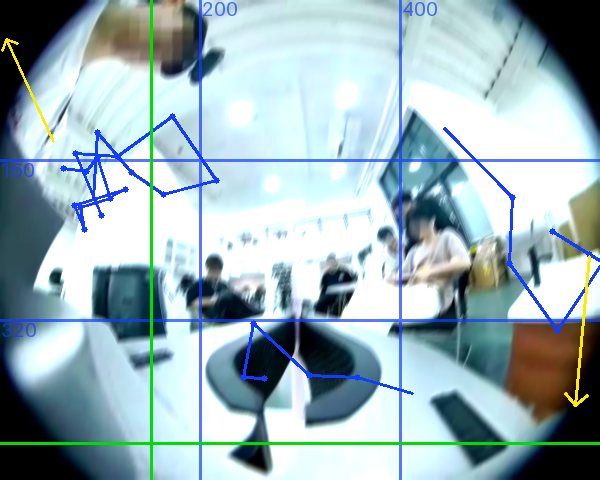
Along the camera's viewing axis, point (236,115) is 2.87 m out.
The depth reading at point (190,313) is 2.10 m.
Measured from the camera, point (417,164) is 3.23 m away.
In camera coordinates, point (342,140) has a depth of 3.85 m.
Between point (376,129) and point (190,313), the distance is 7.22 m.
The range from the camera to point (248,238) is 6.71 m.
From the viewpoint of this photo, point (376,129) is 3.78 m away.
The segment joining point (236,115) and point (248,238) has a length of 5.13 m.
